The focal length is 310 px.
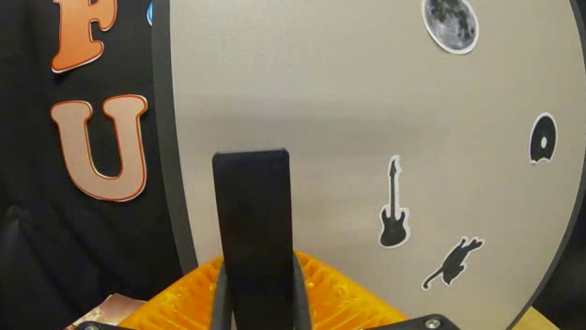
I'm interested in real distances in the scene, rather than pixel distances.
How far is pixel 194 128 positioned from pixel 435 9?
0.161 metres

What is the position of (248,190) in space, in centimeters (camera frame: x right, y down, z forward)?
(-1.9, 1.3, 13.1)

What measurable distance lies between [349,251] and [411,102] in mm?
105

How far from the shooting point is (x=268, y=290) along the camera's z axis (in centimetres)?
14.0

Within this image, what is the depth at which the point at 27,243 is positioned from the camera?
0.665m

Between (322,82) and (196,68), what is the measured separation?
0.065m

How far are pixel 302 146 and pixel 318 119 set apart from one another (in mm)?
18

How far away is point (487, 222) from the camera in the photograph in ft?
0.633

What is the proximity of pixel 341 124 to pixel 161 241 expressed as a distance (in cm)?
75.4

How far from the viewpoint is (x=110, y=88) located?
66.8 centimetres

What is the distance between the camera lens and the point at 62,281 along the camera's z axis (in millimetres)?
715

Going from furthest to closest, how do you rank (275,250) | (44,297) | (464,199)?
(44,297)
(464,199)
(275,250)

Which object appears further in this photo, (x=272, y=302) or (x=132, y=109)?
(x=132, y=109)

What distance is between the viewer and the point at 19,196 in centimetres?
66.3

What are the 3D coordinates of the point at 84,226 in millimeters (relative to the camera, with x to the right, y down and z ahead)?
(-615, 234, 757)

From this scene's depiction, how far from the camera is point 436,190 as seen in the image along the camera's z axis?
178mm

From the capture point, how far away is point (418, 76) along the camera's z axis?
15.7 cm

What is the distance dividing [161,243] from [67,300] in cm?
45.4

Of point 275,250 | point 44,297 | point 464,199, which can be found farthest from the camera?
point 44,297

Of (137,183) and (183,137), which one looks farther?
(137,183)

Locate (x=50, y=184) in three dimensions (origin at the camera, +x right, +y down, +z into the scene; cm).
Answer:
(-72.5, 9.7, 72.1)

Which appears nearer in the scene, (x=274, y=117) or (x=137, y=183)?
(x=274, y=117)

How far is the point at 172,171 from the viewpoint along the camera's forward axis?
15.3cm
